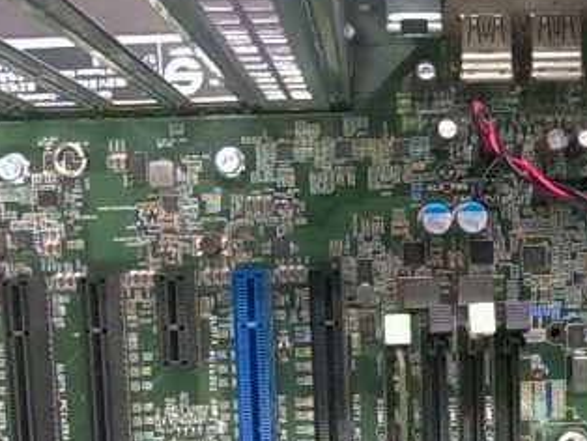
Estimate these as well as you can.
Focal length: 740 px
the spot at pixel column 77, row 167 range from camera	21.4 cm
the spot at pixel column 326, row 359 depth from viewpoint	20.1 cm
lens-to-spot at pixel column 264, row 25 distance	13.4 cm
